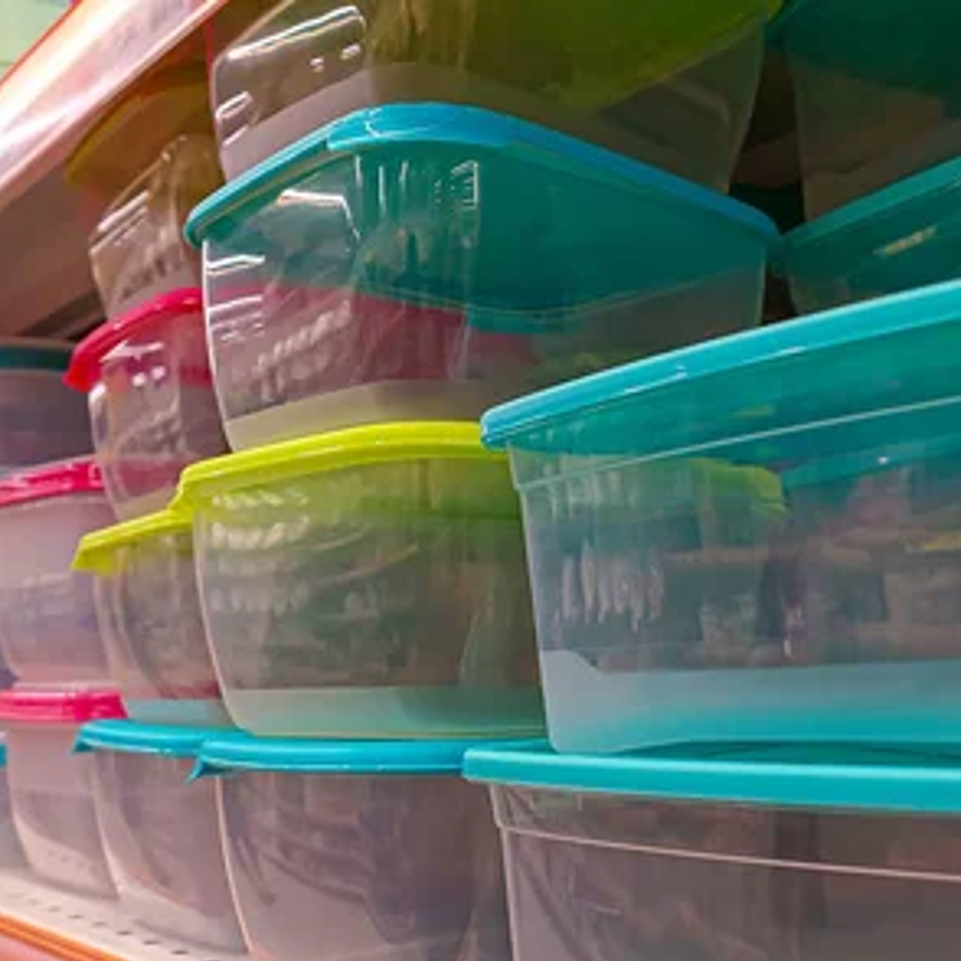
Need the round plastic container at (455, 269)'s length.
0.236 m
The red lid at (125, 331) and the round plastic container at (455, 269): distance?
0.302 m
